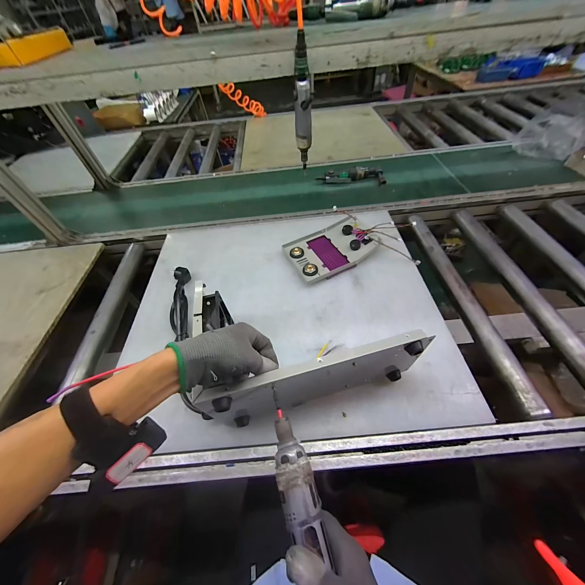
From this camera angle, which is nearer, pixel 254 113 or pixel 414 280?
pixel 414 280

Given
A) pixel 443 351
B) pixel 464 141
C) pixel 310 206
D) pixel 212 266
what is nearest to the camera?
pixel 443 351

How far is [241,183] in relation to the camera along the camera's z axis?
0.953m

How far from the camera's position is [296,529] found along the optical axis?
25.8 centimetres

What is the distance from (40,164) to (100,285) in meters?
0.956

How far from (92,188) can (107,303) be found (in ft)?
2.342

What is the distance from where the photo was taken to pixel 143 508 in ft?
2.396

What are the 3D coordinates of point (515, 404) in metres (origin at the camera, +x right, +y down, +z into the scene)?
(0.416, 0.209, 0.457)

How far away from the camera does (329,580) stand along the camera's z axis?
0.217m

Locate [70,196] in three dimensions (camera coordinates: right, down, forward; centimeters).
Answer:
(-93.0, -40.3, 102.7)

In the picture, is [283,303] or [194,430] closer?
[194,430]

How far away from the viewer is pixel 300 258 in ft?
2.130

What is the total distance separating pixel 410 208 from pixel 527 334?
0.516 meters

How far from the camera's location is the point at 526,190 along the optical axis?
788 millimetres

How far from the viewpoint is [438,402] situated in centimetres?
43.6

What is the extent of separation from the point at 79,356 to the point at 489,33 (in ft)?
3.693

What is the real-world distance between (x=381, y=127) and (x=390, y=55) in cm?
64.0

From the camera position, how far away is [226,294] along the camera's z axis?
0.598 metres

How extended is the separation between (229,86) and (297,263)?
1082 mm

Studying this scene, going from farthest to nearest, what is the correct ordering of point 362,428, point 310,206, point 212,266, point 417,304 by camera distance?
point 310,206 → point 212,266 → point 417,304 → point 362,428

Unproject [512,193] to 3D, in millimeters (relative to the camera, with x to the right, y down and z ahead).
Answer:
(701, -316, 781)

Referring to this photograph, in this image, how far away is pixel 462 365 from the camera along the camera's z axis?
1.522 ft

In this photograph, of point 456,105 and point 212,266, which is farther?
point 456,105
